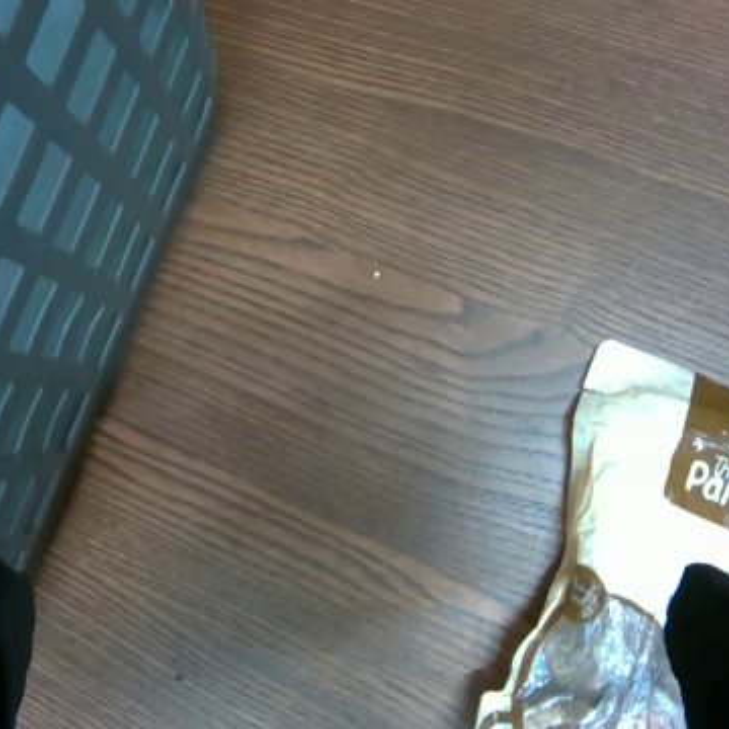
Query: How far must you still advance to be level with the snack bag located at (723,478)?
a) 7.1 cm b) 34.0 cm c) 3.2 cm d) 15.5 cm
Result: d
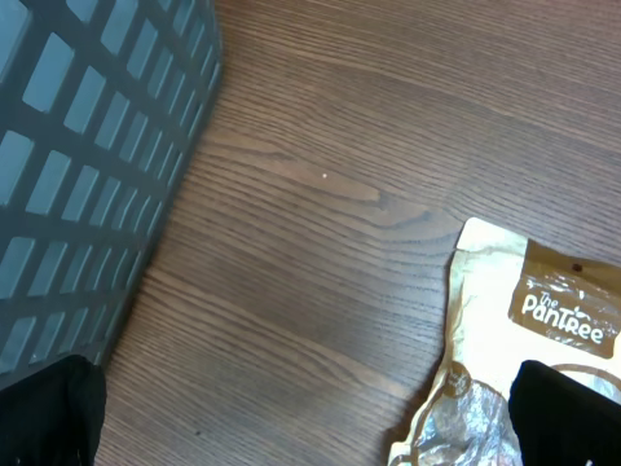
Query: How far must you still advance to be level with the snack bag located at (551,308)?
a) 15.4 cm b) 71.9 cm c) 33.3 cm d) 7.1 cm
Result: a
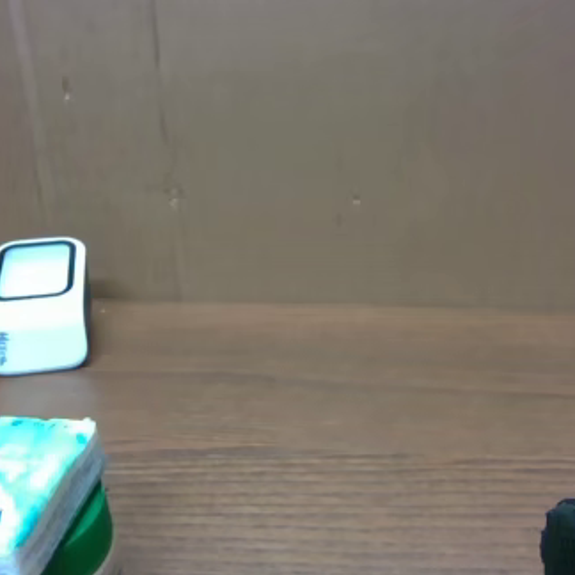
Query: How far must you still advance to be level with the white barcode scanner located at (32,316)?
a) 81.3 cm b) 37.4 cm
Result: b
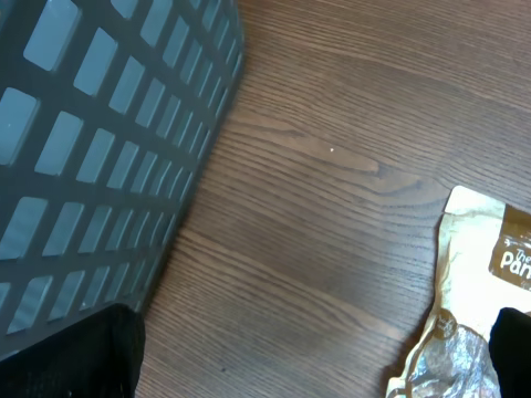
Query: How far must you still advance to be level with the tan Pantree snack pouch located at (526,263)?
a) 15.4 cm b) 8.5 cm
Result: a
